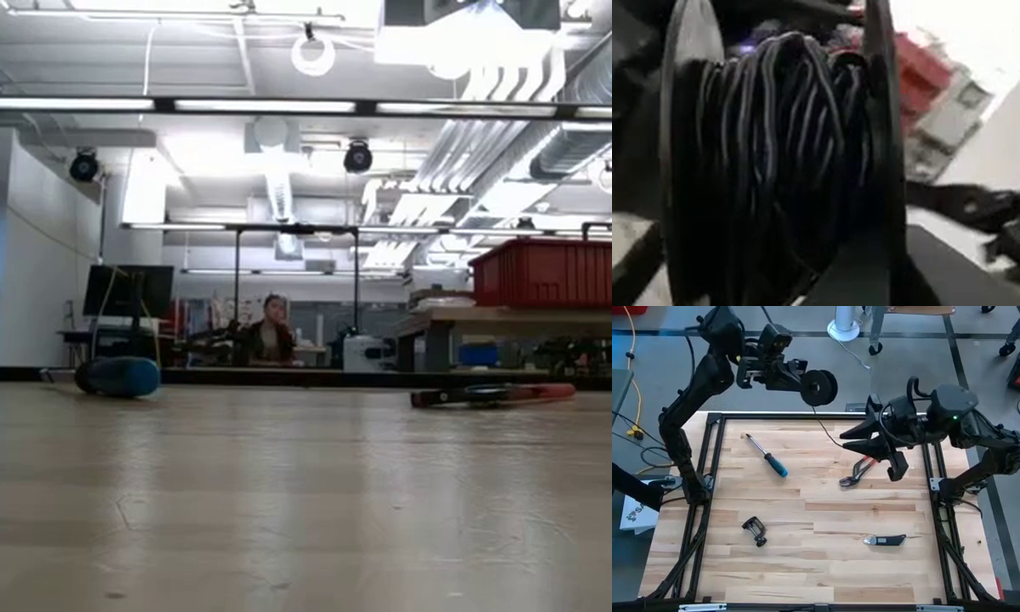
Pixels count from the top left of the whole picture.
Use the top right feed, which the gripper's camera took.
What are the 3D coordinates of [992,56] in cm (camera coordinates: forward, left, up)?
(415.5, -114.5, 62.0)

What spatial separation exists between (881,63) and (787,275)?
1.52 inches

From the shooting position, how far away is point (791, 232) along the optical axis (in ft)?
0.35

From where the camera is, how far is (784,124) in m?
0.11

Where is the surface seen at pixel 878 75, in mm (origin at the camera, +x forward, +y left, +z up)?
(105, -10, 13)

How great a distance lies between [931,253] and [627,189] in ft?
0.52

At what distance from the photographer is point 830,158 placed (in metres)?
0.11

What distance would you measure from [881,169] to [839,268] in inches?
0.95

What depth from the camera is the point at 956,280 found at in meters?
0.08

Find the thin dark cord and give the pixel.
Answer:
(770, 174)

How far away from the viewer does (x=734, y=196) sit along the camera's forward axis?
0.11 meters

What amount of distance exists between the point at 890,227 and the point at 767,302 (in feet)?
0.10

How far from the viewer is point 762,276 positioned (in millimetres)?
110

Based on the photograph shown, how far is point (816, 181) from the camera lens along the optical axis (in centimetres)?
10.6

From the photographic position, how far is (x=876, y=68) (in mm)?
106
